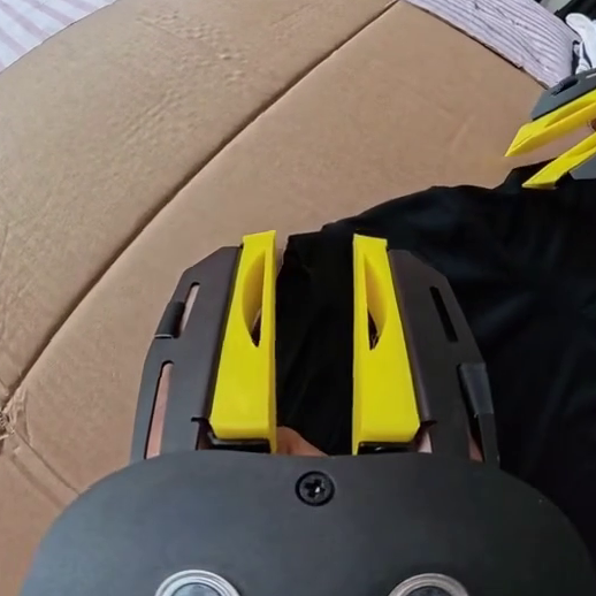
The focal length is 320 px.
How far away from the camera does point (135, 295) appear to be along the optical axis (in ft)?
0.795

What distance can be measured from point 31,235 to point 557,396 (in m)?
0.538

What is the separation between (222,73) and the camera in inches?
12.34

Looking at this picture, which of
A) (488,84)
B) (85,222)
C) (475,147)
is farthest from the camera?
(488,84)

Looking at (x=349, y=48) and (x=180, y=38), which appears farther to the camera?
(x=349, y=48)

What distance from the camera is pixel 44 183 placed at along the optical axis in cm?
24.4

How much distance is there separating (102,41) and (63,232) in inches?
11.27

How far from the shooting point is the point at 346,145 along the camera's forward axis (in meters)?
0.317

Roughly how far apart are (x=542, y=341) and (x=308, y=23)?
20.75 inches

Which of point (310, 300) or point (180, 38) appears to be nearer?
point (310, 300)

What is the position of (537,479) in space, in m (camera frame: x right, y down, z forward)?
(0.233, 0.194, 0.248)

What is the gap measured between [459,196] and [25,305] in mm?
433

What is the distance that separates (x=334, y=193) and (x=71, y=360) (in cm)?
27.4

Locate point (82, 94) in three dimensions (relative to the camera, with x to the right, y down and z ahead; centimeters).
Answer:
(-25.1, -21.8, 27.1)

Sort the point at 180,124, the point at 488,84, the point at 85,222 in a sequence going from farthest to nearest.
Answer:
1. the point at 488,84
2. the point at 180,124
3. the point at 85,222

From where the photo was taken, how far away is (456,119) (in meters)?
0.366

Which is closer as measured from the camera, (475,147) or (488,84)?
(475,147)

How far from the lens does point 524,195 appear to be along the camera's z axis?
33.4cm

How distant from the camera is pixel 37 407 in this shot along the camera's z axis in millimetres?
205

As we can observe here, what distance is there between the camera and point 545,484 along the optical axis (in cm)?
24.7

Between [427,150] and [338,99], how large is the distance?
0.405ft

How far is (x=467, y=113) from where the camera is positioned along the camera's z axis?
1.229ft

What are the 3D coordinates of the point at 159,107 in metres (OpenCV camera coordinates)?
(-0.151, -0.196, 0.286)
